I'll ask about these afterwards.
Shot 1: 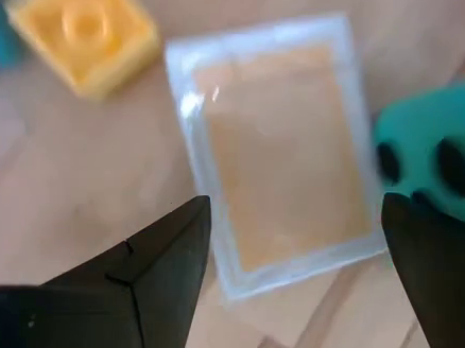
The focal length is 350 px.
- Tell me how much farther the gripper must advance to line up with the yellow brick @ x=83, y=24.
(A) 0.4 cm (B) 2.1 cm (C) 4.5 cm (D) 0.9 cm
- B
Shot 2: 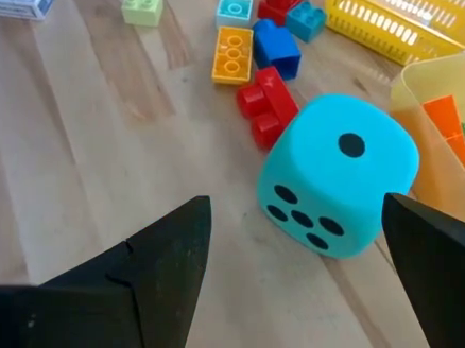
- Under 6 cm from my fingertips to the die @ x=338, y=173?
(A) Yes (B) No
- B
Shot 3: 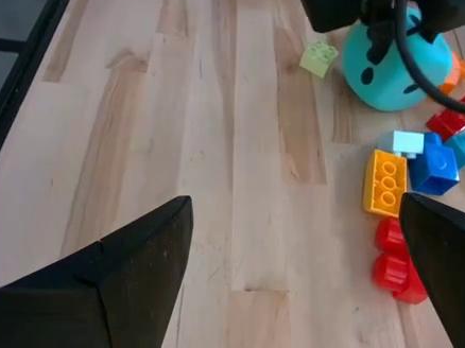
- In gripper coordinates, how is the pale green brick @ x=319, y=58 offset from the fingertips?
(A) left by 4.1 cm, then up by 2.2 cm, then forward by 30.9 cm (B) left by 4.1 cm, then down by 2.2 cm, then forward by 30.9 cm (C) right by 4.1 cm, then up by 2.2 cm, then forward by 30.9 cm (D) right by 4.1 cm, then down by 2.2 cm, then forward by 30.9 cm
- C
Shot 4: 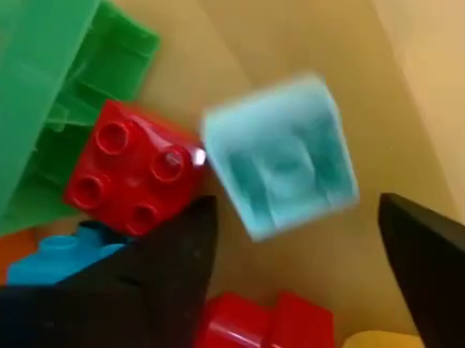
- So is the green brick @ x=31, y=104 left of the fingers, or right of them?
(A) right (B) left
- B
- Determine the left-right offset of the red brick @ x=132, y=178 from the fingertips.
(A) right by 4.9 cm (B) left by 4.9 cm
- B
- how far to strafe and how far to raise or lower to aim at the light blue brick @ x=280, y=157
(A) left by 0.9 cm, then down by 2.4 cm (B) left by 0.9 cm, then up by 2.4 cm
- B
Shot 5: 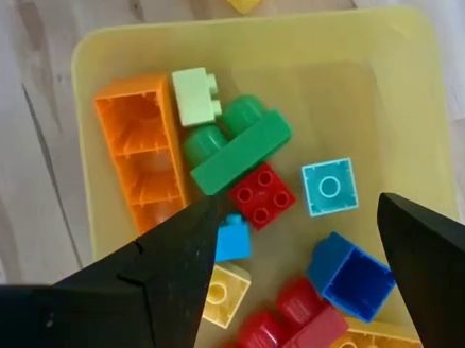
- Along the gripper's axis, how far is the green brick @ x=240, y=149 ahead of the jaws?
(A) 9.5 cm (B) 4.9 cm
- A
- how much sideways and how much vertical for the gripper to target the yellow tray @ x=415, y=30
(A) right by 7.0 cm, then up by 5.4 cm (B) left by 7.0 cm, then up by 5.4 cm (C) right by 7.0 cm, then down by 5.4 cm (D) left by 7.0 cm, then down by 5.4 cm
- A
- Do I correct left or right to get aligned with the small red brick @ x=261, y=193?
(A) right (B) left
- B
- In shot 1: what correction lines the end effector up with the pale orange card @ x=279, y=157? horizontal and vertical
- left by 0.8 cm, then up by 0.5 cm
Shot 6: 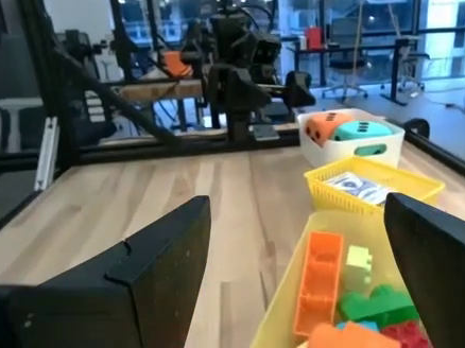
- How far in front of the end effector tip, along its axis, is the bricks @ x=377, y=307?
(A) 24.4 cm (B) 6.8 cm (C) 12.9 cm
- C
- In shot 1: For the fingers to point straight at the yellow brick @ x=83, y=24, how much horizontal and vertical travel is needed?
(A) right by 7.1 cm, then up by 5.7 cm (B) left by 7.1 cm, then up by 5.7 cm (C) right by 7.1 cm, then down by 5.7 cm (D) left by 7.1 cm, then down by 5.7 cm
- B
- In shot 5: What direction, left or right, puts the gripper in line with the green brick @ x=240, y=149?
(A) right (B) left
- B
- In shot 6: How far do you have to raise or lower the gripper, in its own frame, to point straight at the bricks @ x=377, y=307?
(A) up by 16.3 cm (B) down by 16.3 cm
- B
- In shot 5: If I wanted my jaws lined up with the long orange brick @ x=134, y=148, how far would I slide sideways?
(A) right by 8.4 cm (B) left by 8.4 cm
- B
